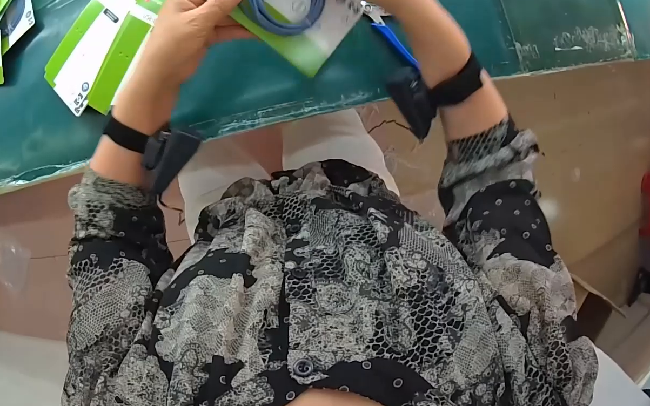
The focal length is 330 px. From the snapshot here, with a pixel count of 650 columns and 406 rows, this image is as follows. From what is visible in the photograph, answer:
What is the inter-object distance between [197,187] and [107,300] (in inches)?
14.84

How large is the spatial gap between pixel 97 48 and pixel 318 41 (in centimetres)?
29.7

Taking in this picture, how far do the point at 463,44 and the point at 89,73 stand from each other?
0.452 metres

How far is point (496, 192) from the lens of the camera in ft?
1.001

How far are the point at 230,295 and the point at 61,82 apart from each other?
39.1 centimetres

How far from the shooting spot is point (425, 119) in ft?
1.080

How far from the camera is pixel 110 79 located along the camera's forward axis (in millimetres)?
341

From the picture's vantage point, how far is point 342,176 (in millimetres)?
496

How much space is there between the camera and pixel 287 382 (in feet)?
0.598

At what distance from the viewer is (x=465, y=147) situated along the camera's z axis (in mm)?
322

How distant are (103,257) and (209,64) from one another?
295 mm

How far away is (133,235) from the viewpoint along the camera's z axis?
0.308 metres

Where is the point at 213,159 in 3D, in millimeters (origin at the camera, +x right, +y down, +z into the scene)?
(-208, -81, 596)

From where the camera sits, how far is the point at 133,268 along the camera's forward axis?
28.5 cm

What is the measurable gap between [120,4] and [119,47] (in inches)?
2.60

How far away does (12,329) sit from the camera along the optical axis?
1.287 m

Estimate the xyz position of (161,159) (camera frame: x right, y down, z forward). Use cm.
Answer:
(-15.0, -3.8, 28.0)

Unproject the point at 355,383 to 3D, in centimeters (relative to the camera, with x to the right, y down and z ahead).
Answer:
(2.3, 10.4, 17.3)
